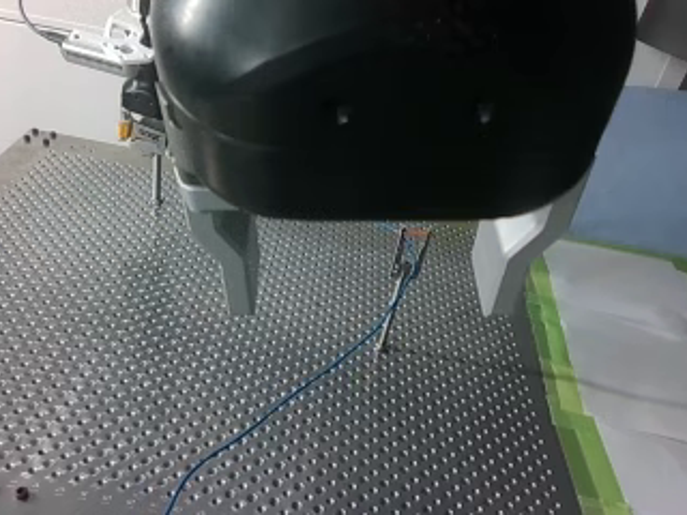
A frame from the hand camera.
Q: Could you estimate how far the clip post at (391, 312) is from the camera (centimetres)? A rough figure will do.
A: Around 75 centimetres.
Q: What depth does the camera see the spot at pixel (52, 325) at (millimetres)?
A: Around 701 millimetres.
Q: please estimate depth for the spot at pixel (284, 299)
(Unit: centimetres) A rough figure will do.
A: Around 82 centimetres.
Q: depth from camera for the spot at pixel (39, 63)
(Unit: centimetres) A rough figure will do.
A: Around 148 centimetres.
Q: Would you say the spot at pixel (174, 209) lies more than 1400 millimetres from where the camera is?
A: Nope.
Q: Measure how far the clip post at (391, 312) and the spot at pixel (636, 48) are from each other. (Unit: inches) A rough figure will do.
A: Around 47 inches.
